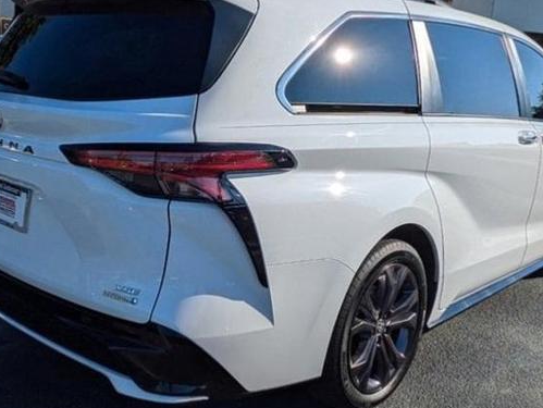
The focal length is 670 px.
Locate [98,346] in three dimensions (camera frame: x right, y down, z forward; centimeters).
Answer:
(-62, 51, 238)

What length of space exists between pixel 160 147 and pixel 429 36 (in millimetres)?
1678

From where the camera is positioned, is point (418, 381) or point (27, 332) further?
point (418, 381)

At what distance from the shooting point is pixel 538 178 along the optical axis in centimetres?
410

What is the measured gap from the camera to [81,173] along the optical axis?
7.73 ft

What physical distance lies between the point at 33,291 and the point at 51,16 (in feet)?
3.94

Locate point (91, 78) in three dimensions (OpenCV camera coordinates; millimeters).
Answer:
(-683, -476, 2527)

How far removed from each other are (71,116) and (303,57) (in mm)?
906

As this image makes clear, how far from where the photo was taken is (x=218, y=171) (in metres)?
2.24

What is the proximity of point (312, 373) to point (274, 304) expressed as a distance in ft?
1.37

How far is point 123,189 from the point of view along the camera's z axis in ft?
7.48

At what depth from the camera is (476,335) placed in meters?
4.01

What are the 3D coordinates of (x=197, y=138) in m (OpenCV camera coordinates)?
(-0.25, -0.22, 2.22)

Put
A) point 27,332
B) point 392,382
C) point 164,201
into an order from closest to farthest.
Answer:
point 164,201 < point 27,332 < point 392,382

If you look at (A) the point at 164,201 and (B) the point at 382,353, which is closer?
(A) the point at 164,201

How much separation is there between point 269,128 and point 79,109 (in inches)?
27.1

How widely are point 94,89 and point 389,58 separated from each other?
52.5 inches

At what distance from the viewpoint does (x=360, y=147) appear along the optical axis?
8.85ft

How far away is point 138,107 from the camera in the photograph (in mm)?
2312

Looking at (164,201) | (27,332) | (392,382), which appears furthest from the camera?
(392,382)

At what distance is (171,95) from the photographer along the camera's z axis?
232cm

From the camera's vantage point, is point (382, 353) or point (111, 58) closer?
point (111, 58)

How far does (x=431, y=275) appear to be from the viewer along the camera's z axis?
3255mm
